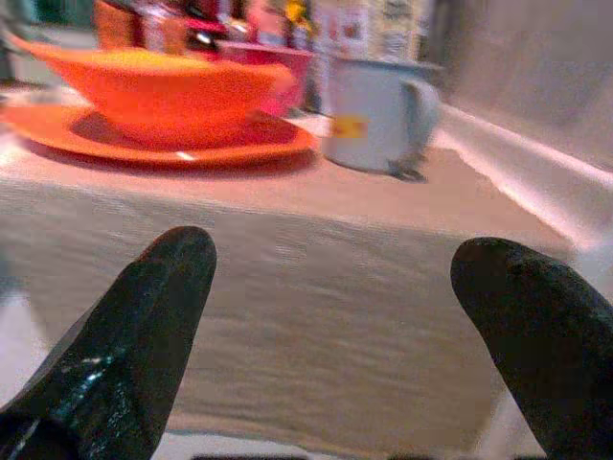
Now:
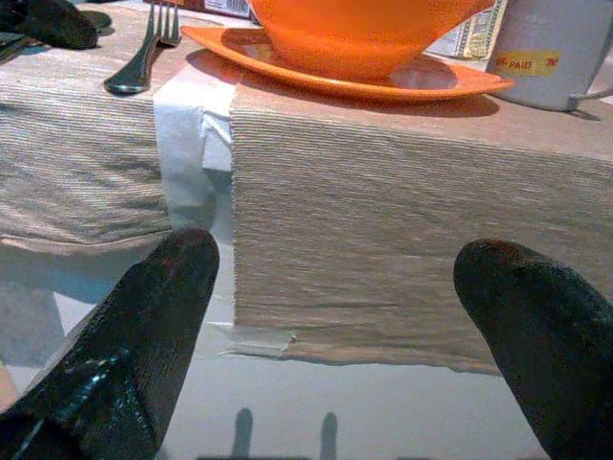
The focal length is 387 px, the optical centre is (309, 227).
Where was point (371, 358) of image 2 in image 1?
[210, 428]
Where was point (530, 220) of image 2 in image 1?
[284, 284]
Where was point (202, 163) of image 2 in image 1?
out of view
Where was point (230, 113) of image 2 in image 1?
out of view
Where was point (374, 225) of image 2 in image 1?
hidden
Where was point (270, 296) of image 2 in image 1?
hidden
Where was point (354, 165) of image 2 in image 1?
[94, 229]
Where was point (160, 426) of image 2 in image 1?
on the gripper
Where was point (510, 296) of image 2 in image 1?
on the gripper
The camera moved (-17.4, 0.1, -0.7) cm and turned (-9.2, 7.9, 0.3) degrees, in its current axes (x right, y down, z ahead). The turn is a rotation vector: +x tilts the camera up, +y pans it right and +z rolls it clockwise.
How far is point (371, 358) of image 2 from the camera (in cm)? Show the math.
Same point in image 1: (210, 428)
Lens distortion: small
Corrected for the turn = (210, 428) rotated by (9.2, -7.9, -0.3) degrees = (160, 362)
Shift in x = 160 - 371 = -211 px
Pixels from centre = 160 - 309 = -149 px
Depth = (focal length * move right - pixels from centre * move ahead) / shift = (387 * (-17.4) - (-149) * (-0.7)) / (-211) = (-6733.8 - 104.3) / (-211) = -6838.1 / (-211) = 32.4 cm
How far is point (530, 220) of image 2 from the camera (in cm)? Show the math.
Same point in image 1: (284, 284)
Lens distortion: small
Corrected for the turn = (284, 284) rotated by (9.2, -7.9, -0.3) degrees = (230, 222)
Shift in x = 230 - 530 = -300 px
Pixels from centre = 230 - 309 = -79 px
Depth = (focal length * move right - pixels from centre * move ahead) / shift = (387 * (-17.4) - (-79) * (-0.7)) / (-300) = (-6733.8 - 55.3) / (-300) = -6789.1 / (-300) = 22.6 cm
